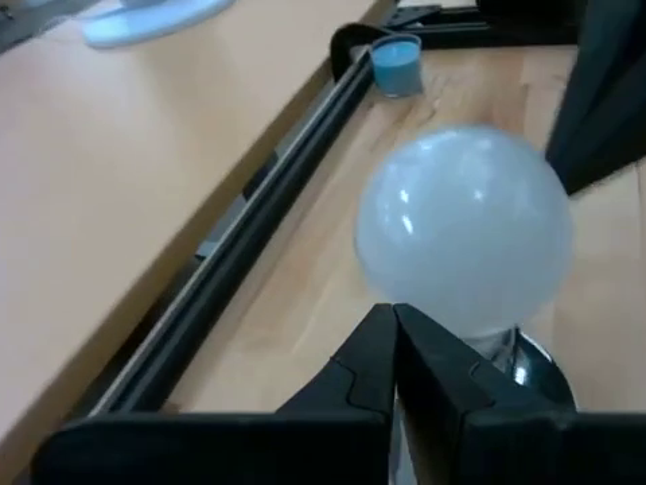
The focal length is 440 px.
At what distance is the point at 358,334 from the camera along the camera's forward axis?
84mm

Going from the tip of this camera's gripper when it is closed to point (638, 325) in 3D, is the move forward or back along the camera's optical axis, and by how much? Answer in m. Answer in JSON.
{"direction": "forward", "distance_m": 0.104}

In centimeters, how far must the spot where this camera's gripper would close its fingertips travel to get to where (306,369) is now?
14.8

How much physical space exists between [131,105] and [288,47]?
0.695 ft

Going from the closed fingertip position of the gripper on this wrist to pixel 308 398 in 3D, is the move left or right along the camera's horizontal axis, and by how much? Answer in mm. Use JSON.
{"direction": "left", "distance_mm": 20}

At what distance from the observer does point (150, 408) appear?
0.245 metres

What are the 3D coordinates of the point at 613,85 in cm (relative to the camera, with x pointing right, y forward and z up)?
(7.4, 10.5, 4.0)

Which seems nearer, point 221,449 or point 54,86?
point 221,449

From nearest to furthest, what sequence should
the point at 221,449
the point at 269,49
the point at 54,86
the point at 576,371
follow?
1. the point at 221,449
2. the point at 576,371
3. the point at 269,49
4. the point at 54,86

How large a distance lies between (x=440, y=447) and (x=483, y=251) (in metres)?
0.051

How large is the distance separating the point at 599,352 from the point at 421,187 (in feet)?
0.548

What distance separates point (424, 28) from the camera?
0.493 metres

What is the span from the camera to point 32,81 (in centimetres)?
72.6

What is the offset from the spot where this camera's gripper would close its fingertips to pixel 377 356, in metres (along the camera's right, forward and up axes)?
(-0.009, -0.035, 0.001)

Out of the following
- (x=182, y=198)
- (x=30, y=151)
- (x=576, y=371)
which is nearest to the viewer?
(x=576, y=371)

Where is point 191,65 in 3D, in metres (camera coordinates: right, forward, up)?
(-0.179, 0.613, 0.243)

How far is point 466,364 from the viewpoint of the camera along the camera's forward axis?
70 mm

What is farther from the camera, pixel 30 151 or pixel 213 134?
pixel 30 151

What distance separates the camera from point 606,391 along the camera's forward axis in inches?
7.67

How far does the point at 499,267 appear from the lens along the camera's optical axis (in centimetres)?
10.3

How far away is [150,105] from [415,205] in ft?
1.706

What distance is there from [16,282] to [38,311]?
5.1 centimetres

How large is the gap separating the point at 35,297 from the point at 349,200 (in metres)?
0.245

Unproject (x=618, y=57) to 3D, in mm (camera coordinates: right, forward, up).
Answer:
(76, 106, 48)

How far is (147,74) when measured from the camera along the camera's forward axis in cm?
62.6

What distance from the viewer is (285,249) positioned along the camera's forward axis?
0.316 metres

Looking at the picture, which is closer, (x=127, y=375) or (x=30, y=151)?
(x=127, y=375)
